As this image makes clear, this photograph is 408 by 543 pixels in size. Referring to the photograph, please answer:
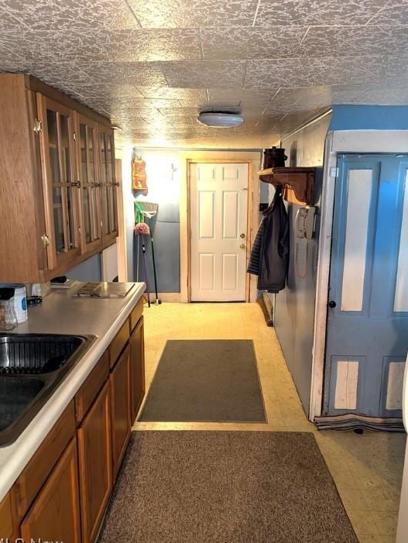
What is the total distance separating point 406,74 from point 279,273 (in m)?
2.20

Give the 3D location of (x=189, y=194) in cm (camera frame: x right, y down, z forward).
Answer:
(-19, -101, 537)

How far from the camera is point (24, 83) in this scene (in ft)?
5.35

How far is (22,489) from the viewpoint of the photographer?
1.18 metres

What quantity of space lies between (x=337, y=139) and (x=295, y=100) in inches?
17.3

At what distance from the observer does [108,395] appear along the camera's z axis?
2.08 meters

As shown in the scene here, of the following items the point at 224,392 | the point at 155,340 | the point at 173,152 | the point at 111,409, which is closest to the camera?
the point at 111,409

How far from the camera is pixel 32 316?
2283mm

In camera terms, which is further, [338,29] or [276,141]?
[276,141]

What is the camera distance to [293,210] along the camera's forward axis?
11.9ft

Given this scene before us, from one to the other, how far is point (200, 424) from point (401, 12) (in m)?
2.58

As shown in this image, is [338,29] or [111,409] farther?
[111,409]

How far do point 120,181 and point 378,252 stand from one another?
3.07m

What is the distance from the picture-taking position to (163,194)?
539cm

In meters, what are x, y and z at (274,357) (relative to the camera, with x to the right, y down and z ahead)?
(0.67, 0.82, 3.97)

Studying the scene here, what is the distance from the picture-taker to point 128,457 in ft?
8.34

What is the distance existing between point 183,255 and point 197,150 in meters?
1.35

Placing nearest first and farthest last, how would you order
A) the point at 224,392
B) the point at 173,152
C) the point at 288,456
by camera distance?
the point at 288,456, the point at 224,392, the point at 173,152

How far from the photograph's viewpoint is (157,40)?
127cm

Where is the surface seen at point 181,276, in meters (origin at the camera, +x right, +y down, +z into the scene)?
(-0.30, 0.07, 5.58)

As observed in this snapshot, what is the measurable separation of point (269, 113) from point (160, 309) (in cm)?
331

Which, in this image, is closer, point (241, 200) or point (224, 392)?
point (224, 392)

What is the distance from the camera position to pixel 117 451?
7.37 feet
